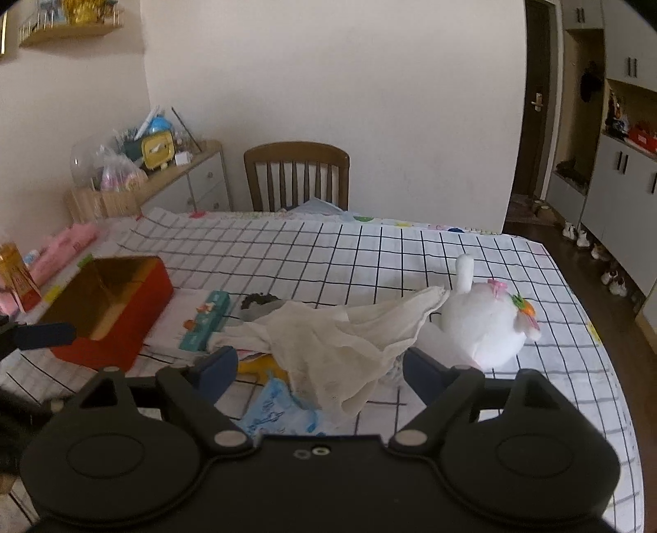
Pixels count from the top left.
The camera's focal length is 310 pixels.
I'm checking: pixel [280, 150] further than 50 centimetres from the camera?
Answer:
yes
Which one is deeper in the image, pixel [433, 283] or pixel [366, 444]?
Answer:
pixel [433, 283]
I'd like the distance from the camera to pixel [578, 212]. Don't use digits.
Answer:
one hundred eighty-five centimetres
Q: distance between pixel [392, 212] and pixel [280, 150]? Don't use digits.
Answer:
fifty-five centimetres
Please determine how far apart pixel [578, 212] and pixel [366, 444] are. Don't use digits.
Answer:
two hundred eighty-six centimetres
Using depth, how far is pixel [449, 211] from pixel [433, 283]? Don't use digits.
Answer:
ninety-five centimetres
From the camera's point of view, which is nearer: pixel [300, 46] or pixel [449, 211]?
Answer:
pixel [300, 46]
